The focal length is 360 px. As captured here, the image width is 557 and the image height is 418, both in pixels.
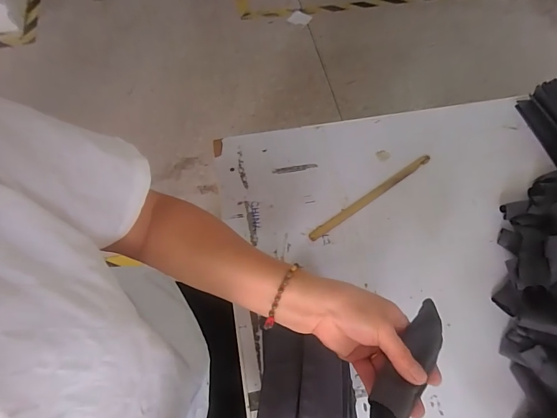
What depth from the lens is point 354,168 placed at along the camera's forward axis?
0.64 m

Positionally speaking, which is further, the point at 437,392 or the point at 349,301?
the point at 437,392

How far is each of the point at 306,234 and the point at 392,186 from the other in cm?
17.6

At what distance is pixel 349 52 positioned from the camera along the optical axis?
184.1 cm

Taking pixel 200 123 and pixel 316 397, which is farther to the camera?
pixel 200 123

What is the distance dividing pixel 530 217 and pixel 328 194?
1.066 ft

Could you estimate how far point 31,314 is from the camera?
217 millimetres

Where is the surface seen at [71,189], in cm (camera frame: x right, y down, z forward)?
(-16.0, -1.5, 27.7)

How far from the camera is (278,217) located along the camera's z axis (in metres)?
0.59

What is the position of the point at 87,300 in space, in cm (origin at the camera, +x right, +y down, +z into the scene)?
(-13.4, 6.4, 25.0)

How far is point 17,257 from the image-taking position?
22.3cm

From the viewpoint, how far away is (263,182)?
624 mm

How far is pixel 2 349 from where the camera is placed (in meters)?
0.20

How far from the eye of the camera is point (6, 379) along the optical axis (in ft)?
0.66

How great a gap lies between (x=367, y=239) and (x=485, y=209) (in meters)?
0.21

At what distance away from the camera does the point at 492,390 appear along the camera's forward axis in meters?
0.48

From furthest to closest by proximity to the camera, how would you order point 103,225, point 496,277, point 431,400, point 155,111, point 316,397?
point 155,111 > point 496,277 > point 431,400 > point 316,397 > point 103,225

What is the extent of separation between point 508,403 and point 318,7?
2.21 metres

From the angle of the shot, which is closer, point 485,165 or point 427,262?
point 427,262

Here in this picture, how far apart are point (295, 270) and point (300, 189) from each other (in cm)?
26.9

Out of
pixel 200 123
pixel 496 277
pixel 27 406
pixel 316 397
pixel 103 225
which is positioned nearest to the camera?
pixel 27 406

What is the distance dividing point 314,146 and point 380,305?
369 mm

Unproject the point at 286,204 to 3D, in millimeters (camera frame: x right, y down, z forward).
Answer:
(13, -7, 604)
